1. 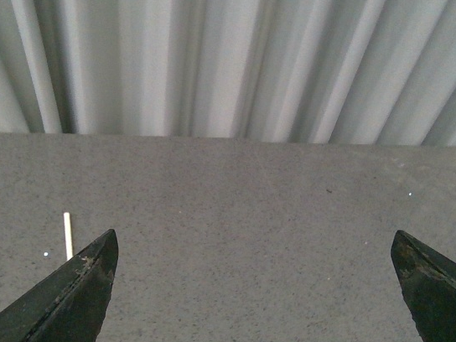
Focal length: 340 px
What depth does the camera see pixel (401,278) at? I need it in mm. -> 95 mm
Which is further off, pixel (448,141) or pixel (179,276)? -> pixel (448,141)
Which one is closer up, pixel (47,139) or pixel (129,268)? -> pixel (129,268)
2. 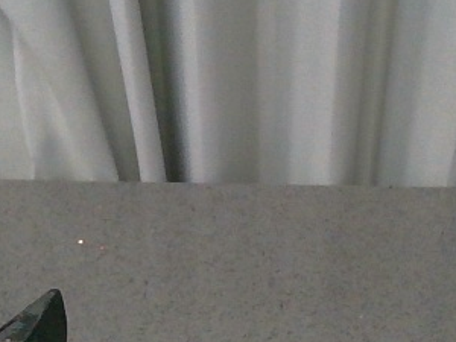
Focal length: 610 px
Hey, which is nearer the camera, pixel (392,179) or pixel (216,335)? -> pixel (216,335)
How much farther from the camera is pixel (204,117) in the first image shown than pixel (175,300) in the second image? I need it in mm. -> 169 mm
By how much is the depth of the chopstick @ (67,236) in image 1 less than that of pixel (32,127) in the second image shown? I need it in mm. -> 249 mm
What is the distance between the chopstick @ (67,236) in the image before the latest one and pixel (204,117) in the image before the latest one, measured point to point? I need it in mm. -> 365 mm
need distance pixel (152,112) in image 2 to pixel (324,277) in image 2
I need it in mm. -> 256 mm
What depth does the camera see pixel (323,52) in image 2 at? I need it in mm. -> 615 mm
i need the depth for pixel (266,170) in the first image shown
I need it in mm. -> 614 mm
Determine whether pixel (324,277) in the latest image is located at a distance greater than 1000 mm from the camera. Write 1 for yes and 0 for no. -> 0
